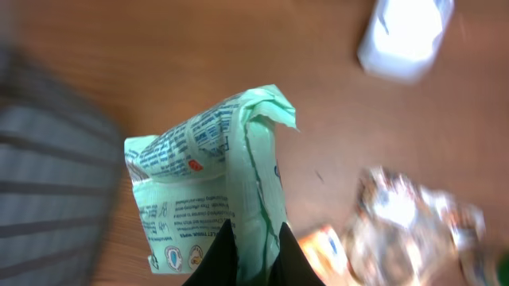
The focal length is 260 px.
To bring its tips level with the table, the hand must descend 12 in.
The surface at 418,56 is 2 in above the table.
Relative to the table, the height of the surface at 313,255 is 1 in.
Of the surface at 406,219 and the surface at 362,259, the surface at 406,219 is higher.
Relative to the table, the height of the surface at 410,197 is 1 in.
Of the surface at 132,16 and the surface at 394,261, the surface at 394,261 is higher.
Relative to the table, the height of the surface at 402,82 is 0 in.
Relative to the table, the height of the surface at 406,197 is 1 in.
